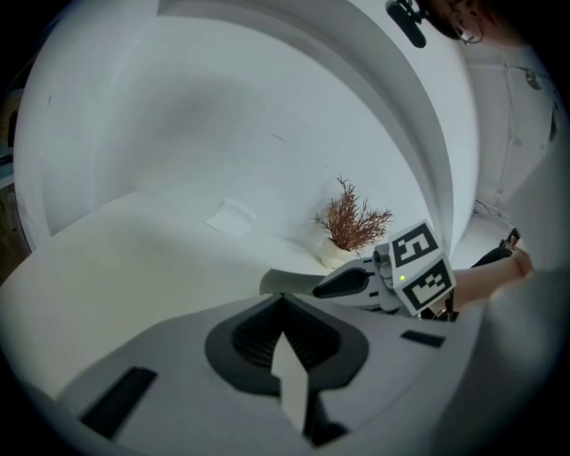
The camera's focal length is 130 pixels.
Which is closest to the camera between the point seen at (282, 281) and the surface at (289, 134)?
the point seen at (282, 281)

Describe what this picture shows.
A fisheye view over a gripper shows a pale surface with a reddish-brown branching plant in a white pot, a second gripper bearing black-and-white markers beside it, and part of a person at the right.

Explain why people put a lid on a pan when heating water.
A lid traps heat and steam, so the water boils faster.

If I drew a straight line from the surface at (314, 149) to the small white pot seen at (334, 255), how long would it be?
33.4cm

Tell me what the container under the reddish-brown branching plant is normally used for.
It is normally used to hold a plant or a decorative arrangement.

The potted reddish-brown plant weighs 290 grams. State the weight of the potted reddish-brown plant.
290 grams

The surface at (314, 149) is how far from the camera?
36.6cm

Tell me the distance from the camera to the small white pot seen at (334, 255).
40.8cm

